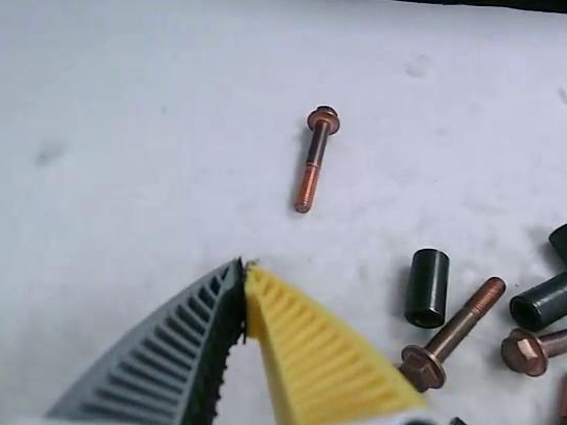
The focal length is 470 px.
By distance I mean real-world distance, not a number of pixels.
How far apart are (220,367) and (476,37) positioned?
352 mm

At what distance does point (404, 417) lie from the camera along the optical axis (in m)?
0.081

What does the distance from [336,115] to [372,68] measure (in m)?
0.074

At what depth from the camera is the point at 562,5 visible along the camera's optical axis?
0.569m

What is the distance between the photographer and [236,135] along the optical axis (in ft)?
0.941

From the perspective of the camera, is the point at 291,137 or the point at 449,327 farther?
the point at 291,137

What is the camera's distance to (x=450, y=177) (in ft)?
0.903

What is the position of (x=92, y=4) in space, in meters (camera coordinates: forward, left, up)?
(0.372, 0.154, 0.168)

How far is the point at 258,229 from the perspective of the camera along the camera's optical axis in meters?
0.245

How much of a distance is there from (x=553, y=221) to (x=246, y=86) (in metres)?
0.204

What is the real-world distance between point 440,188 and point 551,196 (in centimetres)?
6.4

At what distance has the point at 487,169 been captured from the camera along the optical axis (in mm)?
281

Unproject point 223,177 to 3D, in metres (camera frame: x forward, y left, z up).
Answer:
(0.265, 0.034, 0.020)

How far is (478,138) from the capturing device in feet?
0.973

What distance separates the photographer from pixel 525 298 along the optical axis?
0.215 metres

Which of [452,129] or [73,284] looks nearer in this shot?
[73,284]

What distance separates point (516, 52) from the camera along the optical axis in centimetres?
35.6

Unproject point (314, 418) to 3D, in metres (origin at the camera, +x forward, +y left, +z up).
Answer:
(0.084, -0.006, -0.036)

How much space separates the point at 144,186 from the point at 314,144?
0.099 meters

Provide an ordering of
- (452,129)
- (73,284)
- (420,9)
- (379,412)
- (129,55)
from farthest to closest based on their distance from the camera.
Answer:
(420,9), (129,55), (452,129), (73,284), (379,412)

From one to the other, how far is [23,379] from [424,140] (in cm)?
24.6

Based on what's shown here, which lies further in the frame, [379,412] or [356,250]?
[356,250]

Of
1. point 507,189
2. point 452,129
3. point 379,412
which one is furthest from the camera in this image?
point 452,129
